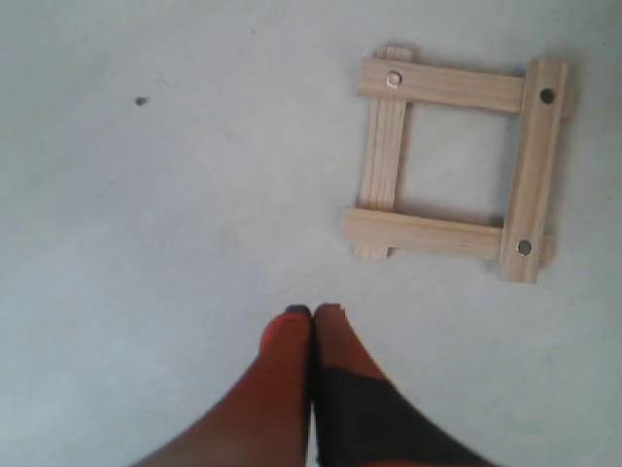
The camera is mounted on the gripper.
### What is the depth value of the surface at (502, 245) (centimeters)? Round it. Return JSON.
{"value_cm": 24}

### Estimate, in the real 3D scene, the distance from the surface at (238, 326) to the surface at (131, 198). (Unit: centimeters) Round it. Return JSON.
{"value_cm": 9}

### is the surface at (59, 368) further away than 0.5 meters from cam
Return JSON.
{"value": false}

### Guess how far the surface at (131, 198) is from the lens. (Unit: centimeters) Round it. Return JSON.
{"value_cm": 26}

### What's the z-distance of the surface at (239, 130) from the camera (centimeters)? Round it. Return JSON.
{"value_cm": 25}

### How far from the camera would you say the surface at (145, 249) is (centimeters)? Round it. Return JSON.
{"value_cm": 26}

